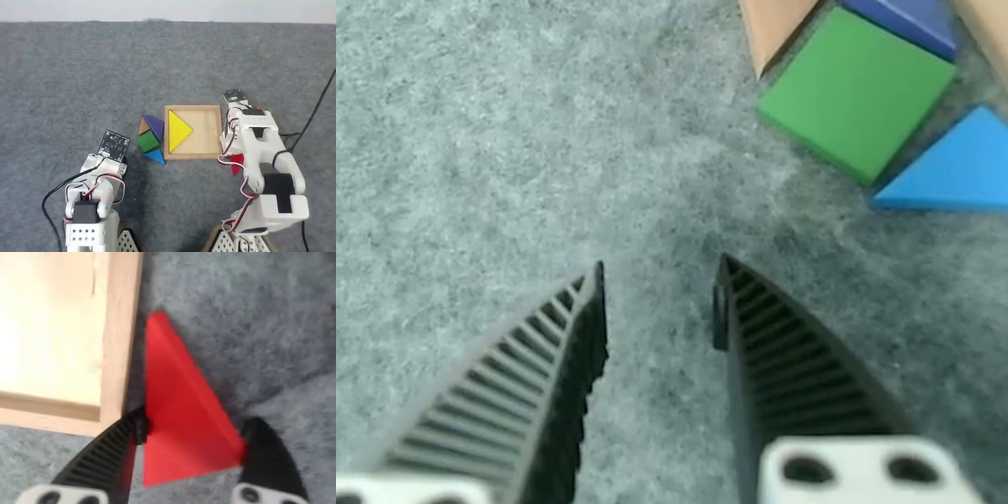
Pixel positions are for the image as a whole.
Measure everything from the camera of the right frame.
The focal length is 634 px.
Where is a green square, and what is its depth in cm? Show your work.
Location: (857, 91)
Edge pixels: (799, 50), (915, 130)
Size in the image = √((915 − 799)² + (130 − 50)²) = 141 px
Real size ≈ 3.3 cm
Depth = focal length × real size ÷ size in the image = 634 × 3.3 ÷ 141 = 14.8 cm
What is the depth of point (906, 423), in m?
0.083
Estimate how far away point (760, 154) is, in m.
0.159
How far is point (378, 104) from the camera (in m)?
0.185
